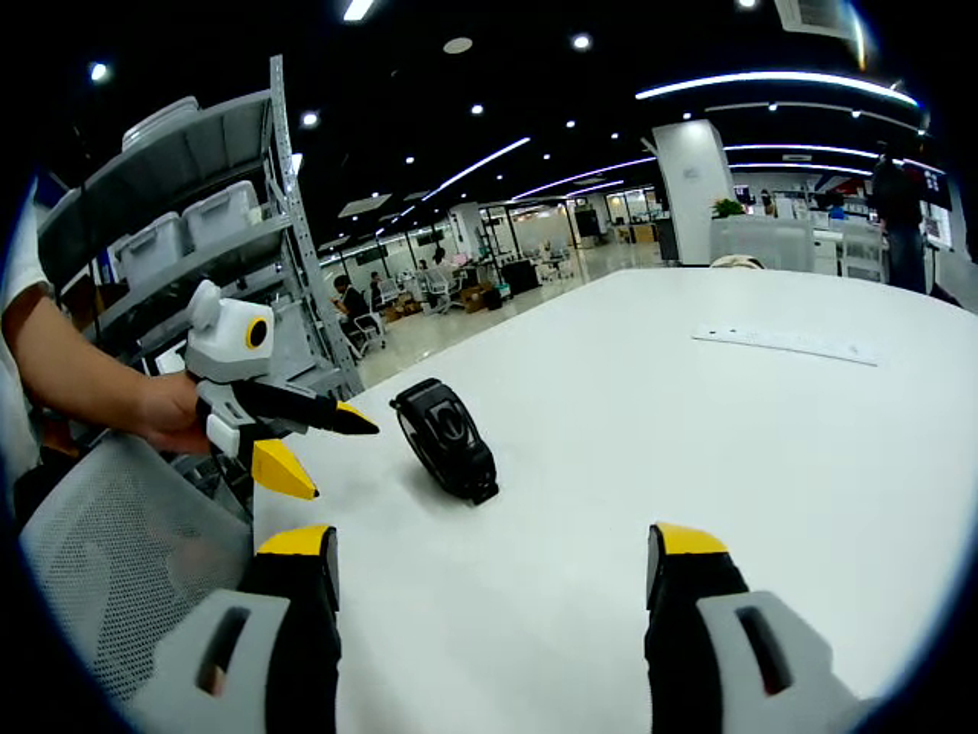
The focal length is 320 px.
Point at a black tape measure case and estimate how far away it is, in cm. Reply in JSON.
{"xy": [439, 428], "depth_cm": 23.4}
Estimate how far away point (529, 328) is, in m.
0.647
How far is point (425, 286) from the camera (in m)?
5.283
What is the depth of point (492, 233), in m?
5.315
